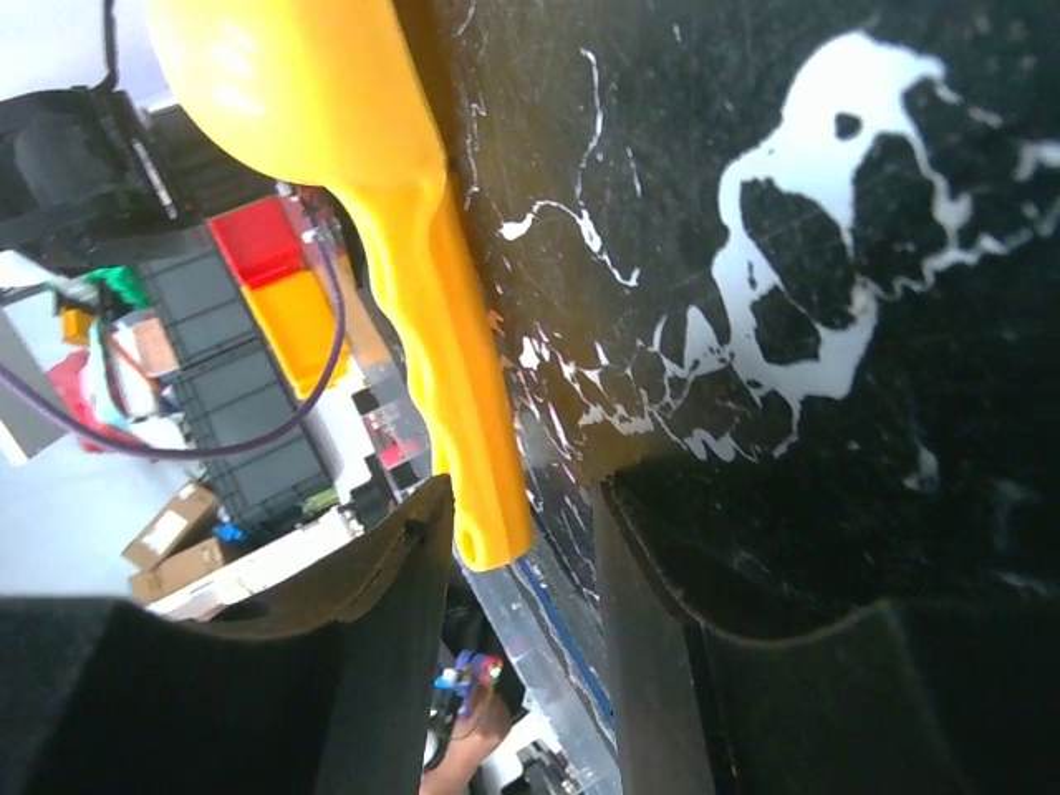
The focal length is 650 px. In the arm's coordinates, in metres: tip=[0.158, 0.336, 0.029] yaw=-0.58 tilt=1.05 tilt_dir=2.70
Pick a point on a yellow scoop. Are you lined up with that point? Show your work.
Yellow scoop: pixel (307, 90)
Going straight down, the gripper lands at: (589, 456)
Gap right in the picture: about -0.061 m
Gap up in the picture: about 0.068 m
Picture right, in the arm's axes = (cos(yaw), sin(yaw)) = (cos(-0.58), sin(-0.58)) = (0.836, -0.548)
Picture up, in the arm's axes = (-sin(yaw), cos(yaw)) = (0.548, 0.836)
Move = gap right * picture right + gap up * picture up = -0.061 * (0.836, -0.548) + 0.068 * (0.548, 0.836) = (-0.014, 0.090) m
New position = tip + move = (0.158, 0.336) + (-0.014, 0.090) = (0.144, 0.426) m
Distance to move = sqrt((-0.014)^2 + 0.090^2) = 0.091 m
Lined up (within 0.02 m)? 0.091 >= 0.02, so no
